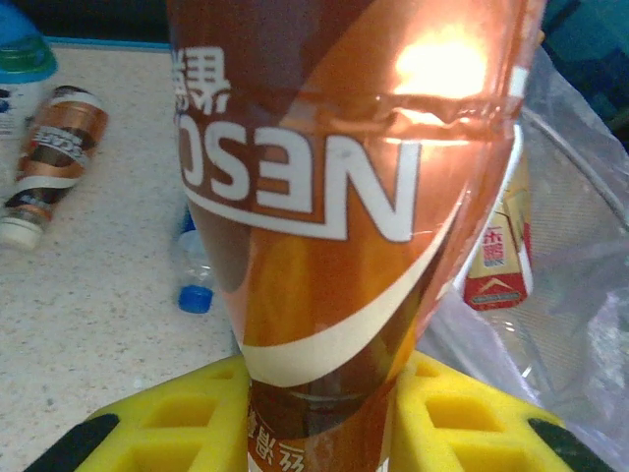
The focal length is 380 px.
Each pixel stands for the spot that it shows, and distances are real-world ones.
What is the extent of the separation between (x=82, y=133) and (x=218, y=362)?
37.1 centimetres

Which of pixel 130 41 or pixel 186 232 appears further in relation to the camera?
pixel 130 41

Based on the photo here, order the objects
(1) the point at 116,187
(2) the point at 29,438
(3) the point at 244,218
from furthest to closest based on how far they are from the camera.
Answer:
(1) the point at 116,187, (2) the point at 29,438, (3) the point at 244,218

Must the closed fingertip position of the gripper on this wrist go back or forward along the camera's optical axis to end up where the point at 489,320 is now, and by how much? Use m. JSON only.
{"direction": "forward", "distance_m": 0.226}

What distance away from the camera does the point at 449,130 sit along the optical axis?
0.155 ft

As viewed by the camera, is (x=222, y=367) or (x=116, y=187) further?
(x=116, y=187)

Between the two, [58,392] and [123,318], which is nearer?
[58,392]

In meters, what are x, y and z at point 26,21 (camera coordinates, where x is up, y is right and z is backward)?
(0.195, -0.263, -0.346)

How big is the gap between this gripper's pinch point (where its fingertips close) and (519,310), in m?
0.288

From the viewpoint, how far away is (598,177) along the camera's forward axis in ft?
0.974

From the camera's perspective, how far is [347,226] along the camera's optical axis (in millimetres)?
49

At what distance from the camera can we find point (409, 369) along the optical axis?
0.262ft

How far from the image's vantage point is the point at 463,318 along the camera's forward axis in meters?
0.137

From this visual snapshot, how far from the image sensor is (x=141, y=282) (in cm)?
37.8

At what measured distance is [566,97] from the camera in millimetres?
283

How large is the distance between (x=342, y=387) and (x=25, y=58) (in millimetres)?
410

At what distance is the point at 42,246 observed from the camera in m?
0.352

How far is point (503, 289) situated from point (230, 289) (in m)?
0.302

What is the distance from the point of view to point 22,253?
1.122 ft

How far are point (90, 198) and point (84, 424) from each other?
15.56 inches

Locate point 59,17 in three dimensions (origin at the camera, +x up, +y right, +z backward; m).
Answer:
(0.274, -0.320, -0.476)

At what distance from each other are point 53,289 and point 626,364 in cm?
44.6

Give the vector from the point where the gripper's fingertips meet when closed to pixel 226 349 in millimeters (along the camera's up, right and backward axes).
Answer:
(-80, -90, -291)

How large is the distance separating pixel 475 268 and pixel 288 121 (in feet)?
0.971

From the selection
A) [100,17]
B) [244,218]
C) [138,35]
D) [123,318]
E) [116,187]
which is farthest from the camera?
[138,35]

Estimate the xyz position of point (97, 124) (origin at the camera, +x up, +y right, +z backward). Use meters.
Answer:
(0.113, -0.221, -0.387)

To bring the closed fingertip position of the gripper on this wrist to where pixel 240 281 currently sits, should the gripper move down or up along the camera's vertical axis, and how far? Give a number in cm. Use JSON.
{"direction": "up", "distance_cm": 2.7}
